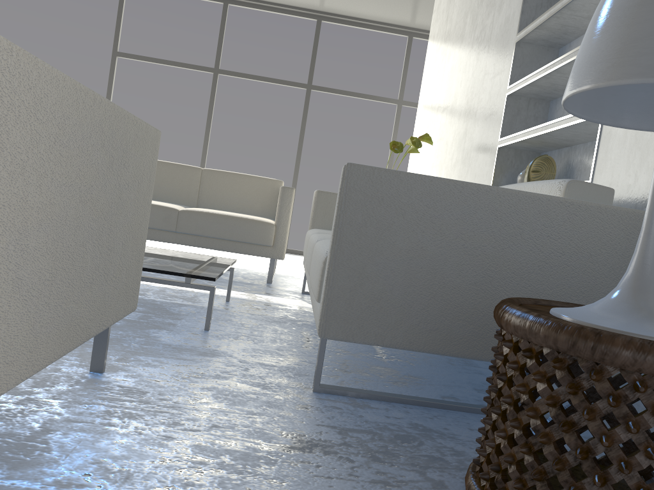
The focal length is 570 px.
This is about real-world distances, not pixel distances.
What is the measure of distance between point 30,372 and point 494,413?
72 cm

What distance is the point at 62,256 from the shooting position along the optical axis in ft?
2.81

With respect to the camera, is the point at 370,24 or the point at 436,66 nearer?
the point at 436,66

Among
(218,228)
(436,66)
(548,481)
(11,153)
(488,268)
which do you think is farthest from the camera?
(436,66)

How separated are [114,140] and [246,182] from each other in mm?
2936

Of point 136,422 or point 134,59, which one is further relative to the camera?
point 134,59

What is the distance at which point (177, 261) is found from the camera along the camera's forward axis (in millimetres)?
2204

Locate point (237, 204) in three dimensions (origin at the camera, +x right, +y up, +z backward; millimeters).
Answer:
(-620, 282, -3940)

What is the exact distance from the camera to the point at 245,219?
11.0 ft

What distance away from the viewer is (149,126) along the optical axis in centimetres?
123

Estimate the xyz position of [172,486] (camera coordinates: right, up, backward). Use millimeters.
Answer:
(-241, -377, -882)

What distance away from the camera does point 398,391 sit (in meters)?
1.58

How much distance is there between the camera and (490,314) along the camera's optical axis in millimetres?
1419

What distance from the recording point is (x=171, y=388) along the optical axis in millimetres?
1324

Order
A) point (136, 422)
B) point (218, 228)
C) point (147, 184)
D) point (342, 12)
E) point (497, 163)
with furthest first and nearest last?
point (342, 12) → point (218, 228) → point (497, 163) → point (147, 184) → point (136, 422)

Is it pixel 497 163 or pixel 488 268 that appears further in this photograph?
pixel 497 163

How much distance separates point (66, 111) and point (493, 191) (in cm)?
99

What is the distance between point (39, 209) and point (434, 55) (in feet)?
13.9

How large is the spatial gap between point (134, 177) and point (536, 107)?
2.16 m

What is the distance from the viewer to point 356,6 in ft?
17.9

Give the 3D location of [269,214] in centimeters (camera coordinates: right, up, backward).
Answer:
(-40, 21, -396)

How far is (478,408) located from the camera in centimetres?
149

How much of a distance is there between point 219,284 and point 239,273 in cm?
62
